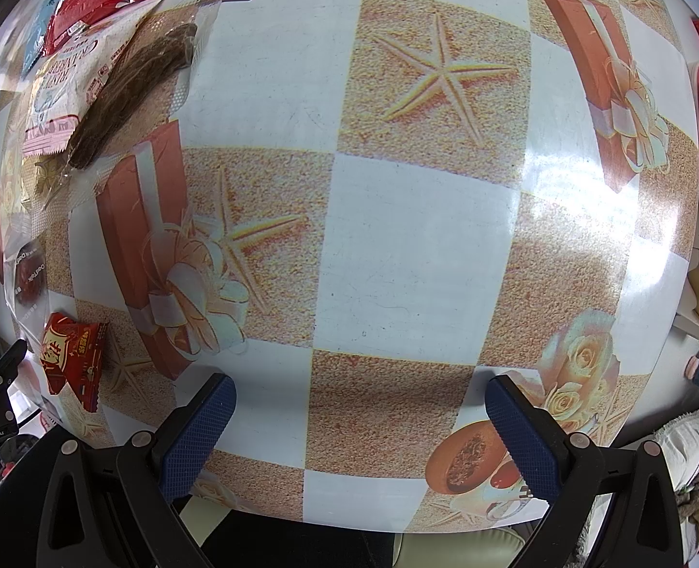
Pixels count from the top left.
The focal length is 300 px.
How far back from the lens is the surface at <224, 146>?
about 176mm
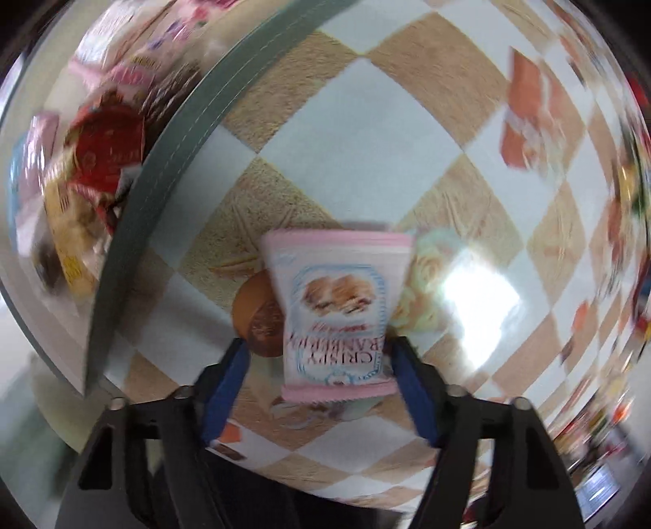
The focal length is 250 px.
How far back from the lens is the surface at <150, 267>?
about 107mm
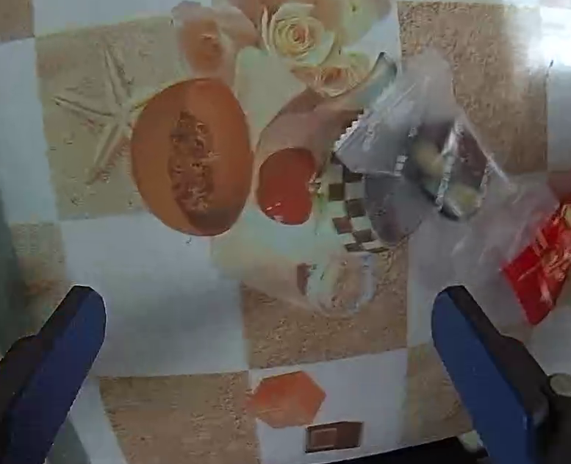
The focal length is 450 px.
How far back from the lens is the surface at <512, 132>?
about 157mm
